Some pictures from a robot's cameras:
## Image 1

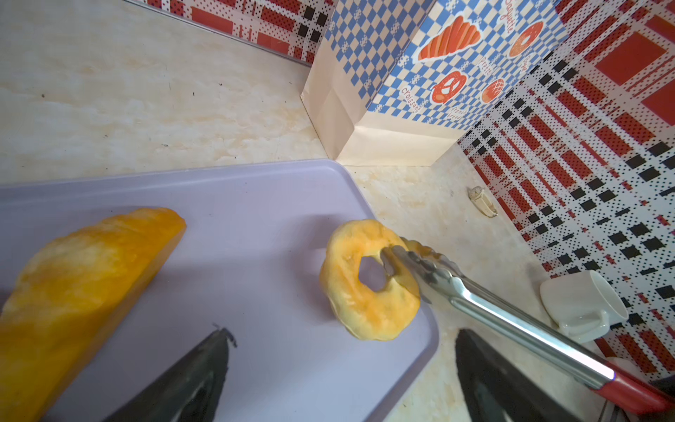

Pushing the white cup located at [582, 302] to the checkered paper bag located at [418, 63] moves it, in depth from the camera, closer
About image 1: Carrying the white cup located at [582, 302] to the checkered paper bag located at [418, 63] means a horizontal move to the left in the frame.
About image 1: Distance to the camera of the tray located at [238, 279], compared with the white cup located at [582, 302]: closer.
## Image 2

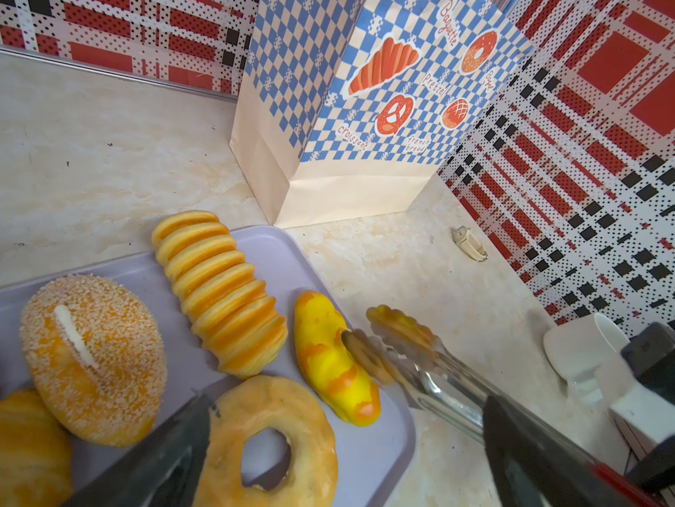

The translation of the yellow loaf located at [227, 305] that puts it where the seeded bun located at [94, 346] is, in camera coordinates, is 5 cm left, 1 cm down and 6 cm back.
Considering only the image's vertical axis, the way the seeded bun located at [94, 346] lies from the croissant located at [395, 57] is down.
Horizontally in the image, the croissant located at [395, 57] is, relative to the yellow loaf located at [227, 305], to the right.
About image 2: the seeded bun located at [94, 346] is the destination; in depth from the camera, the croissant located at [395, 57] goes closer
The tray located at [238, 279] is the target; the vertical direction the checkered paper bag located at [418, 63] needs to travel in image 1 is down.
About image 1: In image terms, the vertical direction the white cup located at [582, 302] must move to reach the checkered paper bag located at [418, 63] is up.
